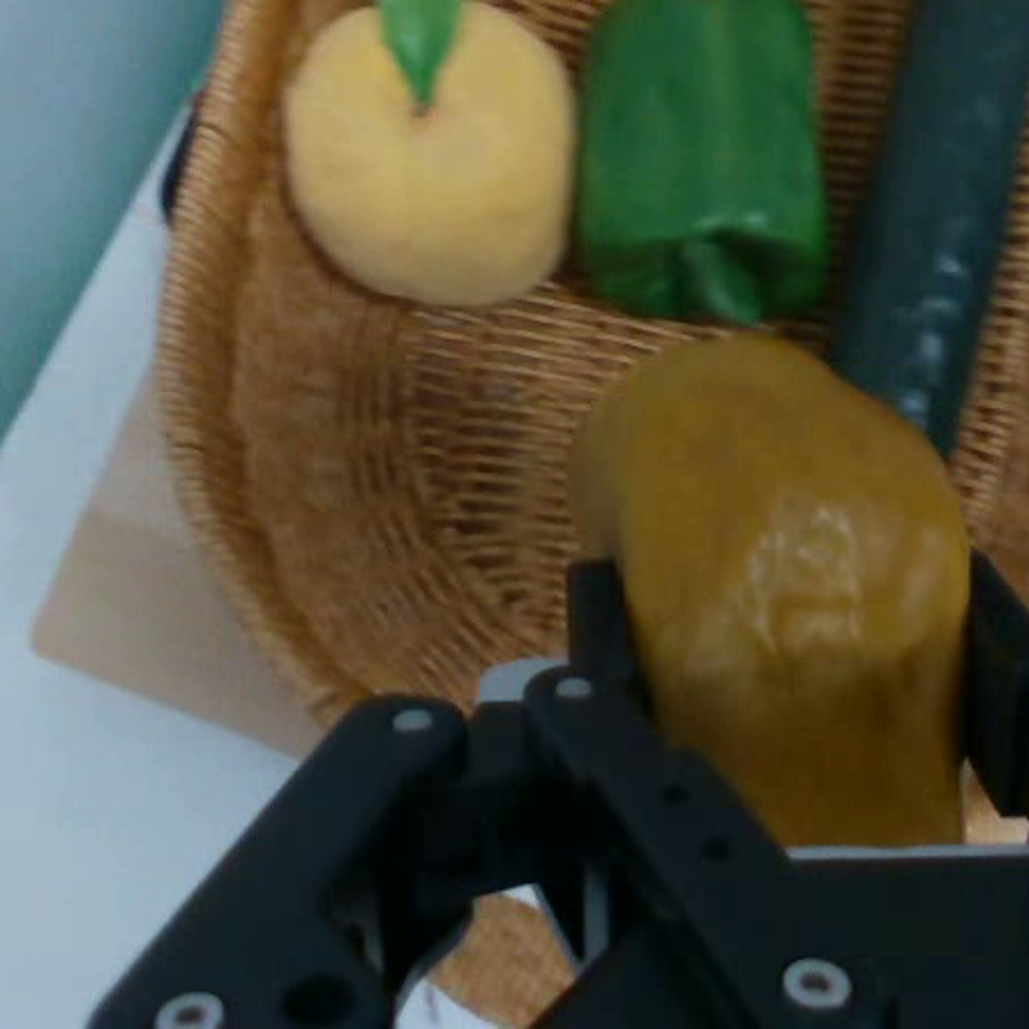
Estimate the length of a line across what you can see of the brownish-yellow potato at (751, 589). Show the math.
Physical size ~ 4.2 cm
Opposite edges: (626, 589), (967, 589)
Apparent size = 967 - 626 = 341 px
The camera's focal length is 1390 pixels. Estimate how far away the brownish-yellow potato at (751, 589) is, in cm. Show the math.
Depth = focal length * physical size / apparent size = 1390 * 4.2 / 341 = 17.1 cm
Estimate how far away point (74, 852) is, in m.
0.400
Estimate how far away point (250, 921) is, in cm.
11.0
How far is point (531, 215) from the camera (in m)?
0.361
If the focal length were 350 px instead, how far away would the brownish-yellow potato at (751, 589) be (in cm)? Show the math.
Depth = focal length * physical size / apparent size = 350 * 4.2 / 341 = 4.3 cm
